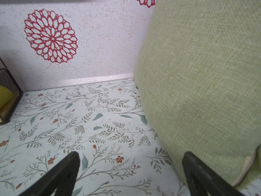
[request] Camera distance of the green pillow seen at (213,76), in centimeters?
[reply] The green pillow seen at (213,76) sits about 12.2 centimeters away.
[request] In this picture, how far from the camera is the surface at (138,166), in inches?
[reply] Depth: 8.3 inches.
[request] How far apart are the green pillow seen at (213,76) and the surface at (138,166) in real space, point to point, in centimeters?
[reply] approx 18.5 centimeters
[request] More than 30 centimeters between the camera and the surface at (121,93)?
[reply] Yes
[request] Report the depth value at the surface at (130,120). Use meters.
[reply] Close to 0.303 meters.
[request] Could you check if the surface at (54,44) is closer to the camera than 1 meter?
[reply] Yes
